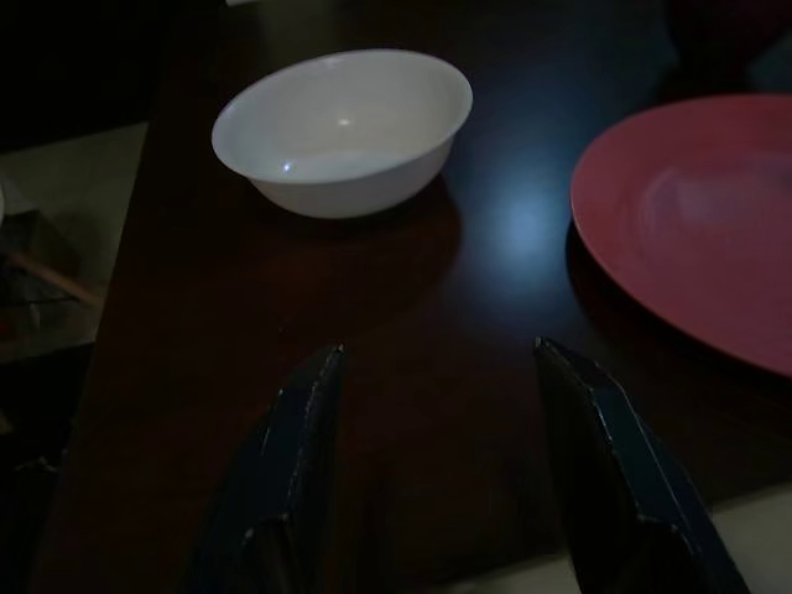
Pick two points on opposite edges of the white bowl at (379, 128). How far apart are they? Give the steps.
Real span: about 14.0 cm
Edge pixels: (221, 160), (469, 110)
Span in the image = sqrt((469 - 221)^2 + (160 - 110)^2) = 253 px
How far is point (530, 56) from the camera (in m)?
0.40
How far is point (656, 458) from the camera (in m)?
0.07
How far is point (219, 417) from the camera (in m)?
0.22
